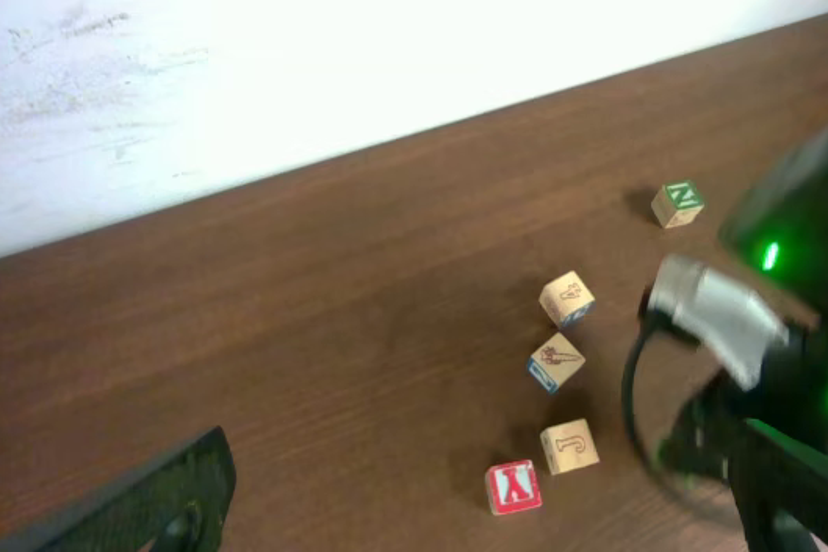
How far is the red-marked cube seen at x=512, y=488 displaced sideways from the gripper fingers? 0.7 in to the right
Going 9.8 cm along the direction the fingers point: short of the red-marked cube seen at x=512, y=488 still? Yes
